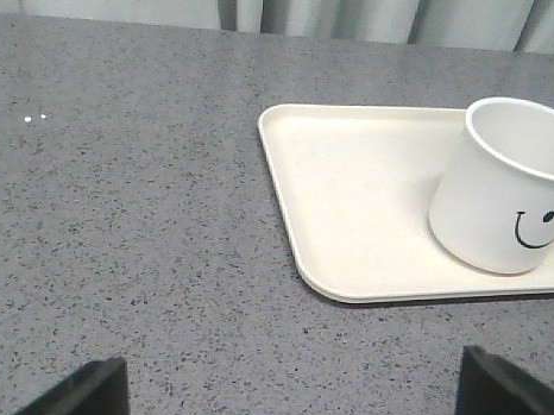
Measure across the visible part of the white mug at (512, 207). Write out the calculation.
Real size ≈ 11.4 cm
Endpoints: (489, 270), (551, 108)
Size in the image = √((551 - 489)² + (270 - 108)²) = 173 px
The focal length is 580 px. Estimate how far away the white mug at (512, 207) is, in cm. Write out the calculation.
Distance = focal length · real size / size in the image = 580 · 11.4 / 173 = 38.2 cm
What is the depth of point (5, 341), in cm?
30.5
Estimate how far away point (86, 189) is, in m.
0.399
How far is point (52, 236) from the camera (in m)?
0.363
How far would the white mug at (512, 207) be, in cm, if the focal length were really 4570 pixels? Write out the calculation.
Distance = focal length · real size / size in the image = 4570 · 11.4 / 173 = 301.1 cm
